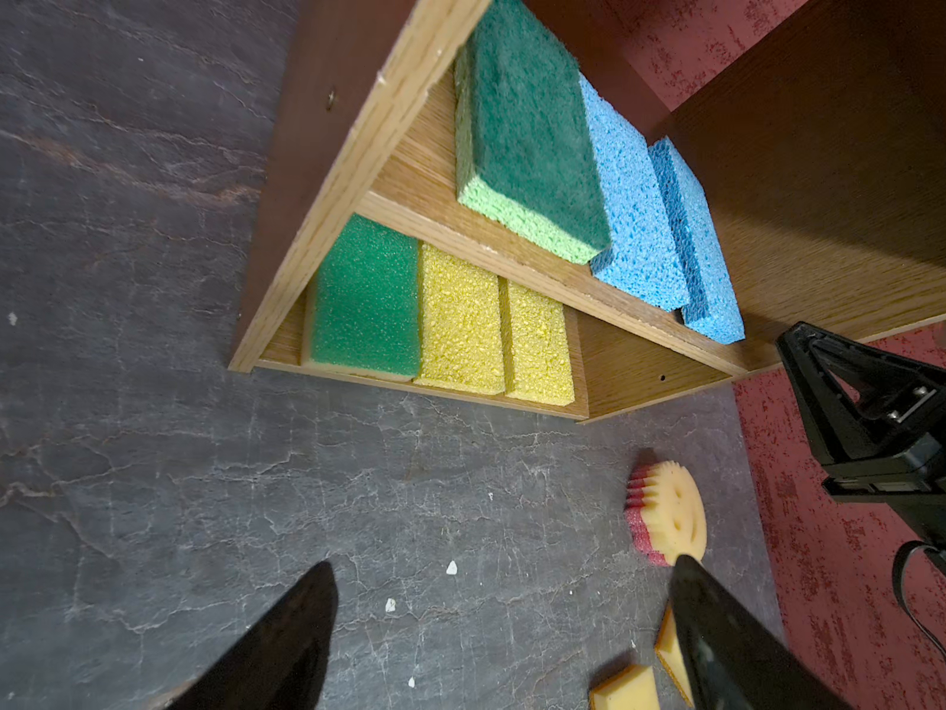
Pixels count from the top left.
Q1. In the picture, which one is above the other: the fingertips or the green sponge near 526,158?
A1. In the picture, the green sponge near 526,158 is above the fingertips.

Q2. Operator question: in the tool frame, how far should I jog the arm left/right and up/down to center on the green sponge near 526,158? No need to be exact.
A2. The gripper should go 1 centimetre right and 8 centimetres up.

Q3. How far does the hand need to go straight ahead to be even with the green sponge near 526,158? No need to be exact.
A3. The green sponge near 526,158 is 11 centimetres ahead.

